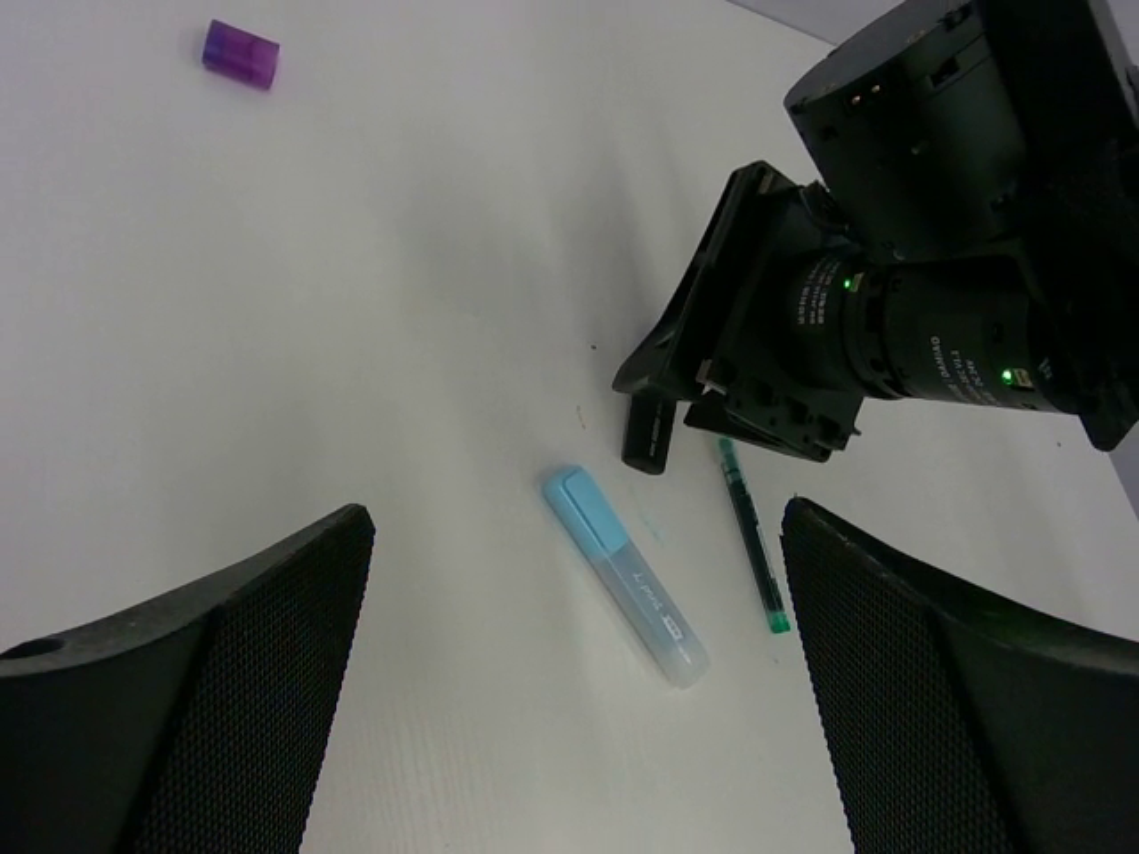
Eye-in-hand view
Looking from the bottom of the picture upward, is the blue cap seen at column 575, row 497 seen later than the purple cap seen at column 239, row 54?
no
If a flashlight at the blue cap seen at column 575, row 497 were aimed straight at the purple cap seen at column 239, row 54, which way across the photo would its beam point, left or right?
left
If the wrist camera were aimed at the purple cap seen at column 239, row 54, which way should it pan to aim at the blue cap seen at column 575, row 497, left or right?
right
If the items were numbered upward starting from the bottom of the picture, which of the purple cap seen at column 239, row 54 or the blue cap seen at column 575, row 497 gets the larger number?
the purple cap
